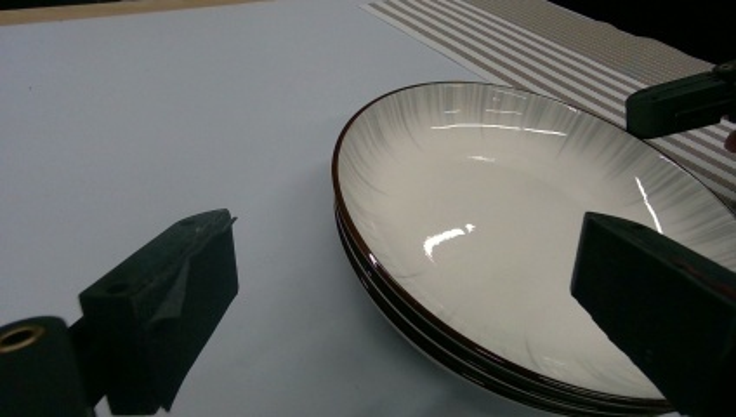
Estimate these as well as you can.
In three-dimensional space, how far apart are pixel (672, 61) and the plates seen at (521, 235) in cm?
41.1
What's the as-the-crow-flies distance from pixel (410, 207) to pixel (412, 110) in cm?
6.0
Please give distance of pixel (363, 141) from pixel (651, 341). I need it in cm.
14.2
